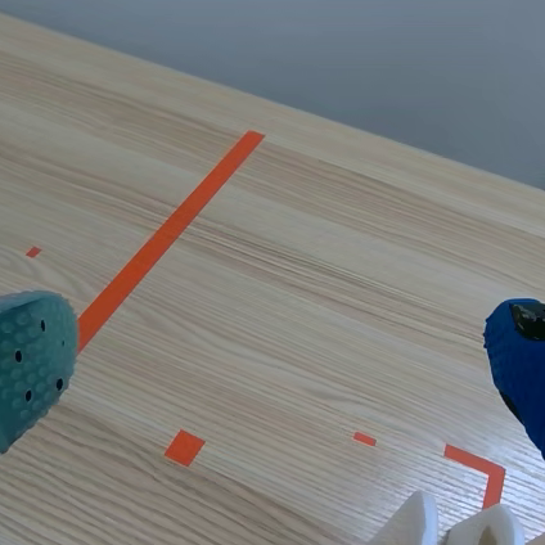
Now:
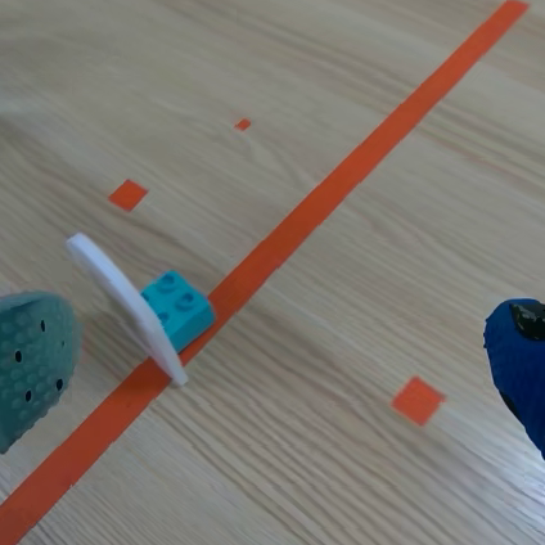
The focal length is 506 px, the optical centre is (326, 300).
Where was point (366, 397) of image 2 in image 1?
[144, 453]
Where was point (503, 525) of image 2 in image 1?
[250, 523]
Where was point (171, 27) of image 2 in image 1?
out of view
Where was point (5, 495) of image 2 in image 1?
out of view
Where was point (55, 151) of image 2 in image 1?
out of view
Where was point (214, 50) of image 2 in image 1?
[3, 190]
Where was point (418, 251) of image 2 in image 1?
[181, 335]
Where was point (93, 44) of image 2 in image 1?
out of view
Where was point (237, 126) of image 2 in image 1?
[27, 254]
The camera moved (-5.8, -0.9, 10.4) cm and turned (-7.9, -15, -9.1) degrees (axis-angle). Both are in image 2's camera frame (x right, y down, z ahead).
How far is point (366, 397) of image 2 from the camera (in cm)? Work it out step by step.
Match in image 1: (144, 453)
Lens distortion: small
With the camera's turn undone = (144, 453) rotated by (7.9, 15, 9.1) degrees = (272, 355)
Shift in x = 272 - 366 = -94 px
Pixels from centre = 272 - 326 = -54 px
Depth = (focal length · move right - pixels from centre · move ahead) / shift = (506 · (-5.8) - (-54) · 10.4) / (-94) = (-2934.8 - (-561.6)) / (-94) = -2373.2 / (-94) = 25.2 cm
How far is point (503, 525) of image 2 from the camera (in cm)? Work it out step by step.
Match in image 1: (250, 523)
Lens distortion: small
With the camera's turn undone = (250, 523) rotated by (7.9, 15, 9.1) degrees = (356, 438)
Shift in x = 356 - 503 = -147 px
Pixels from centre = 356 - 326 = 30 px
Depth = (focal length · move right - pixels from centre · move ahead) / shift = (506 · (-5.8) - 30 · 10.4) / (-147) = (-2934.8 - 312) / (-147) = -3246.8 / (-147) = 22.1 cm
